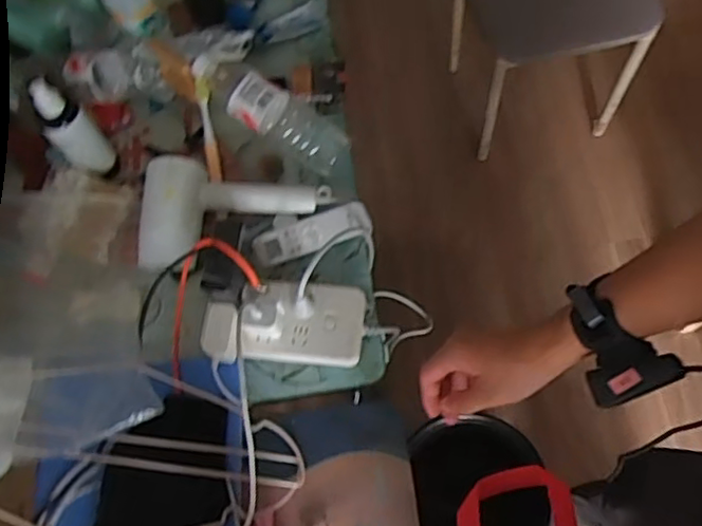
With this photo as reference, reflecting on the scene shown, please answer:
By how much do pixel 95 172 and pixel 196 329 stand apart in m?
0.26

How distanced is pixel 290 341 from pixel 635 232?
1162mm

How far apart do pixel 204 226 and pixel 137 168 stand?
0.14 meters

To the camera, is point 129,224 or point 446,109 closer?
point 129,224

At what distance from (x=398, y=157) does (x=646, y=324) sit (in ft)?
4.42

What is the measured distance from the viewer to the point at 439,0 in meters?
2.00

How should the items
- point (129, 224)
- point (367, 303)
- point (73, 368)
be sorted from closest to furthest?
point (73, 368) < point (367, 303) < point (129, 224)

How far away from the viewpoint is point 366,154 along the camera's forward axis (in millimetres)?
1856

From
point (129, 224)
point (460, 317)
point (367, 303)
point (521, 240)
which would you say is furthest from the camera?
point (521, 240)

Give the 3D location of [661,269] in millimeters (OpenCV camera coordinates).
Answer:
(231, 5, 484)

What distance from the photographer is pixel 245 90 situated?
83.0 cm

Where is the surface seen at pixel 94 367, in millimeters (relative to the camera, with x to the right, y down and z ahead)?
(-271, 110, 689)

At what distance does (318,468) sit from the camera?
0.72 meters

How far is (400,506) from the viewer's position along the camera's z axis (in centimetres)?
70.9

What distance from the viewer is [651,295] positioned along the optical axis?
1.616 feet

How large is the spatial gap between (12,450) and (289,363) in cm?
29.6

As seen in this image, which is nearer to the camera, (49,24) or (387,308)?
(49,24)

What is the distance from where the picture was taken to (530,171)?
1.71 meters

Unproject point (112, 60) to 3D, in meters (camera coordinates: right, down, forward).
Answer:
(-0.328, -0.279, 0.896)

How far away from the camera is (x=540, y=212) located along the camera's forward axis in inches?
65.94

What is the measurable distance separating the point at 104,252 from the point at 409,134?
1153mm

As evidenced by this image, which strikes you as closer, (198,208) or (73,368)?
(73,368)

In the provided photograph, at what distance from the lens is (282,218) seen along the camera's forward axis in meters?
0.82
